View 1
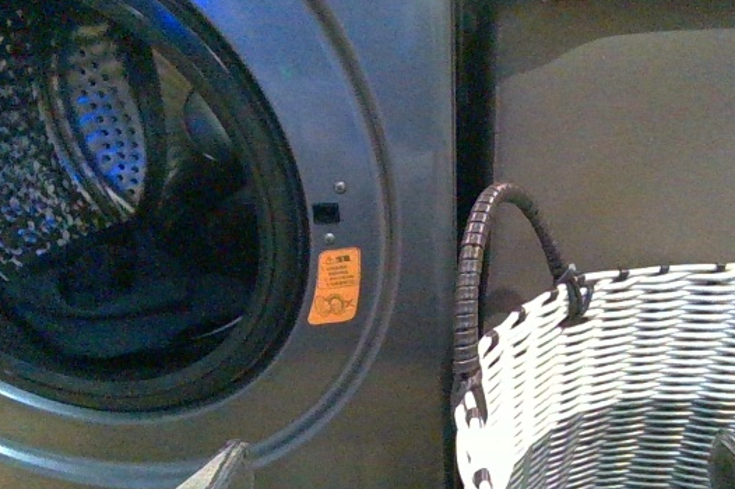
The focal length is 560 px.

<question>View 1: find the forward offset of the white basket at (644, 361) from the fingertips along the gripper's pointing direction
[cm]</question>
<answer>29.1 cm</answer>
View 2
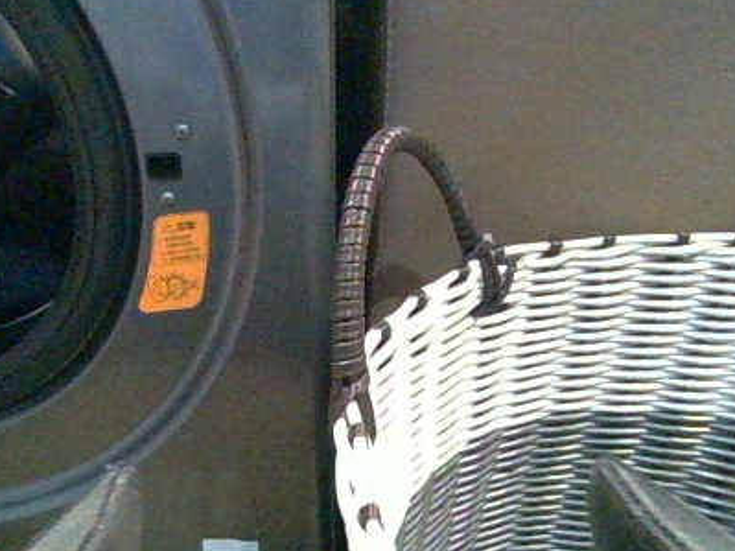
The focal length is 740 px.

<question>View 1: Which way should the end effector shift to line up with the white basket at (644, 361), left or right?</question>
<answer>Right</answer>
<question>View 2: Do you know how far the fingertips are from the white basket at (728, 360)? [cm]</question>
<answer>43.2 cm</answer>
